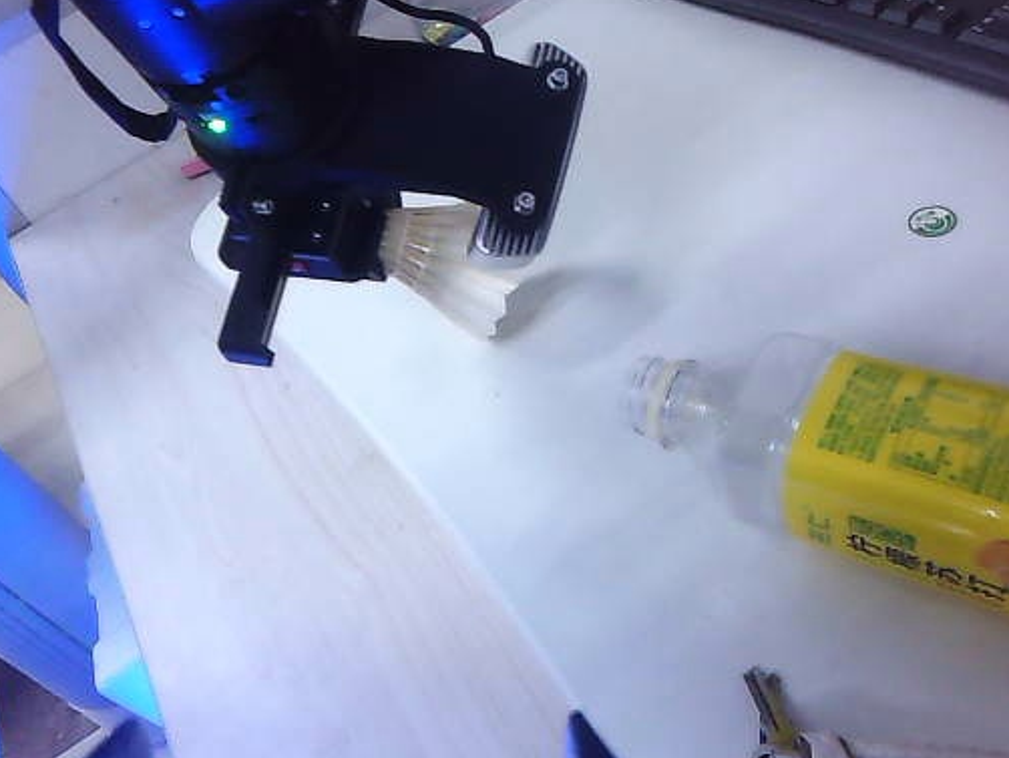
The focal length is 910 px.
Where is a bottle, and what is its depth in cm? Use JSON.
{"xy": [931, 475], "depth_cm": 25.3}
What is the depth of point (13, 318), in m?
2.250
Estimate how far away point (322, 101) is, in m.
0.273
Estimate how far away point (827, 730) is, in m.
0.273
